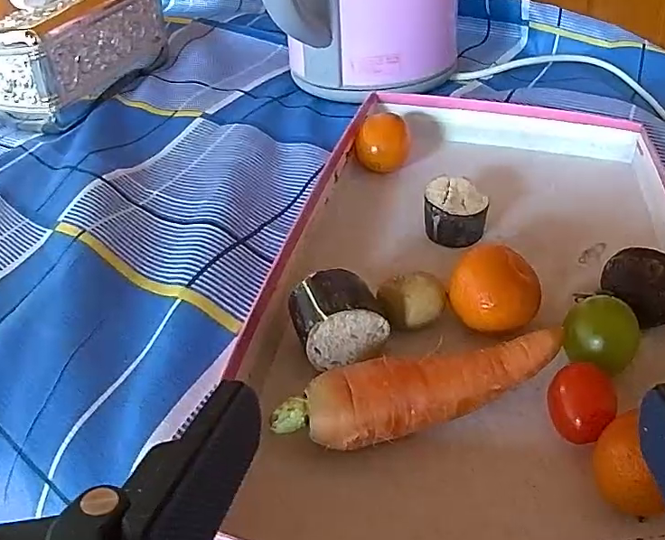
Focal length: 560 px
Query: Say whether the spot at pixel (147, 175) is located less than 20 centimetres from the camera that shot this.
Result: no
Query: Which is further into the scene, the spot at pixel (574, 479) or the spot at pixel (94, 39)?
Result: the spot at pixel (94, 39)
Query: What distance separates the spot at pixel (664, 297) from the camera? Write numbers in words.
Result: twenty-one centimetres
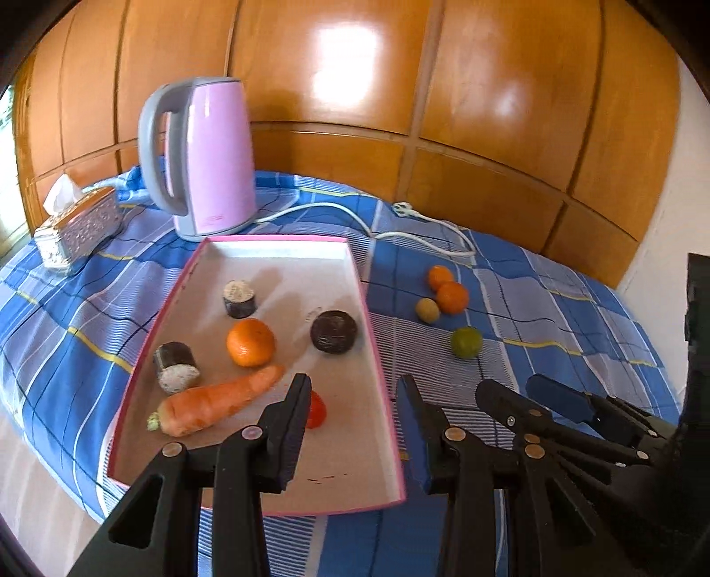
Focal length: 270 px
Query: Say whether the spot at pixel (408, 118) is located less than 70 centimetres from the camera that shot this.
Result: yes
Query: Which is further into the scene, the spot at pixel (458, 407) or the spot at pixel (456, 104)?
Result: the spot at pixel (456, 104)
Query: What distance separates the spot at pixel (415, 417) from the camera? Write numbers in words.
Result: nine centimetres
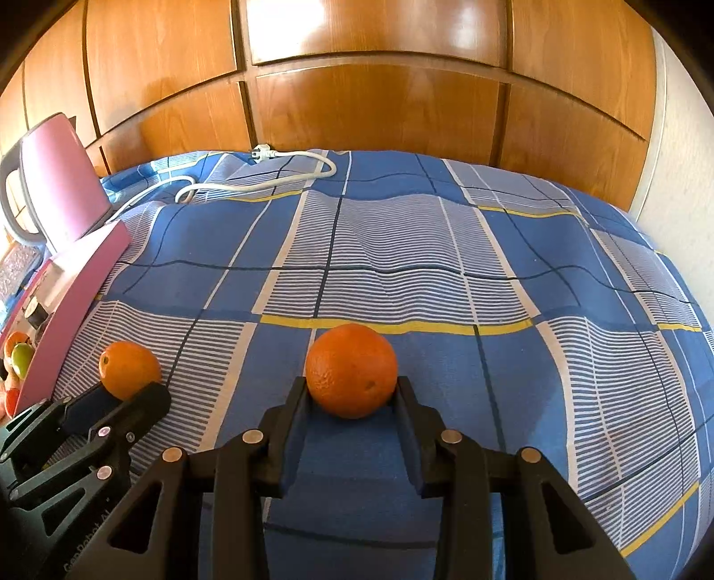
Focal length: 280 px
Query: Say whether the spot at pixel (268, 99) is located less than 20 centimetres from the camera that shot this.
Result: no
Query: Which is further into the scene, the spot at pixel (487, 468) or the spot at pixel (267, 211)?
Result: the spot at pixel (267, 211)
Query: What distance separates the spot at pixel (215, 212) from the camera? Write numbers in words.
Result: twenty-four centimetres
